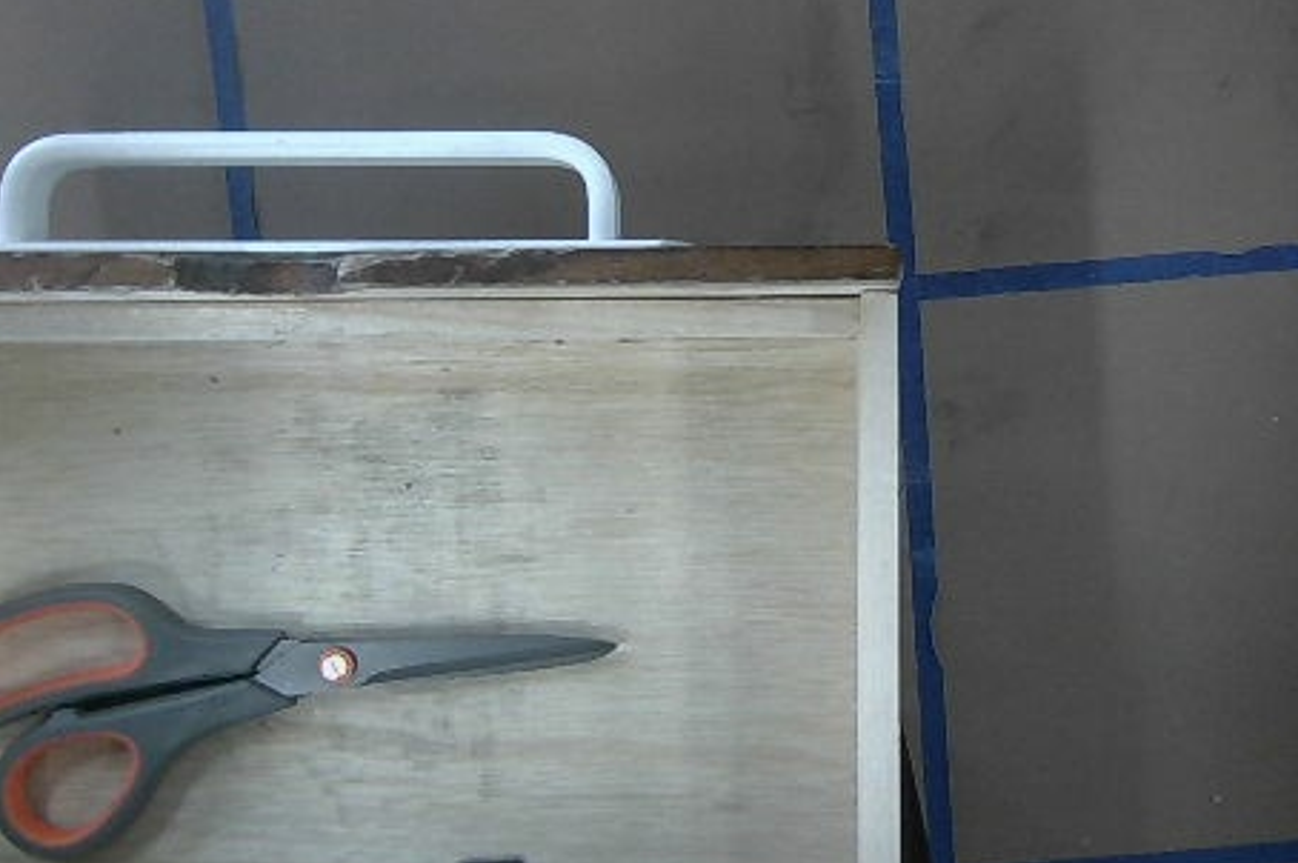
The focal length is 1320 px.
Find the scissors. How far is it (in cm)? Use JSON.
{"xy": [124, 681], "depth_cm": 38.2}
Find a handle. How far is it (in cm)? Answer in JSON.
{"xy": [72, 644], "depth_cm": 38.6}
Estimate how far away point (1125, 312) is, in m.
0.506
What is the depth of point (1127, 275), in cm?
50.4
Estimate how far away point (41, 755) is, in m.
0.386
